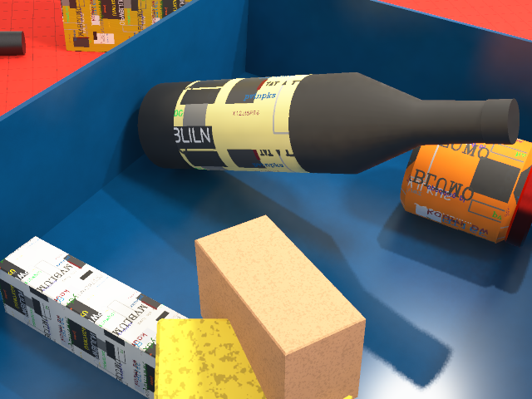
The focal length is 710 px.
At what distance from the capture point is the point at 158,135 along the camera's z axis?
592mm

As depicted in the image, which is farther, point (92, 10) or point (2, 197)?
point (92, 10)

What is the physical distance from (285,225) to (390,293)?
0.349 feet

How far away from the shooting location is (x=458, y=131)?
476 mm

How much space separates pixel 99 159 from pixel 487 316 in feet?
1.10

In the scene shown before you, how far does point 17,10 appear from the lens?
2.913 feet

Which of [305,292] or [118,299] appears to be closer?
[305,292]

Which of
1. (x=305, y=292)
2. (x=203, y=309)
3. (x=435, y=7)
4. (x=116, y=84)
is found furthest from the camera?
(x=435, y=7)

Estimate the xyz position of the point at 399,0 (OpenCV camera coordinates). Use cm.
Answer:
(18.6, -27.7, 98.9)

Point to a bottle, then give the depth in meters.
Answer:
[307,123], 0.511 meters

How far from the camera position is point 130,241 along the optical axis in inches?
22.23

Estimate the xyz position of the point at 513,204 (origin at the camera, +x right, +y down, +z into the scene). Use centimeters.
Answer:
(18.7, 0.3, 53.8)

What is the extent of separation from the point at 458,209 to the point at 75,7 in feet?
1.56

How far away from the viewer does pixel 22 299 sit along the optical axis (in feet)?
1.56

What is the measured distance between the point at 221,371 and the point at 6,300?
191mm

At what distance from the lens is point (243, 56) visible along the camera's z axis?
0.78m

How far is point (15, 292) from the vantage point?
0.47m

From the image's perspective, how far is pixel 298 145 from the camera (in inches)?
20.53
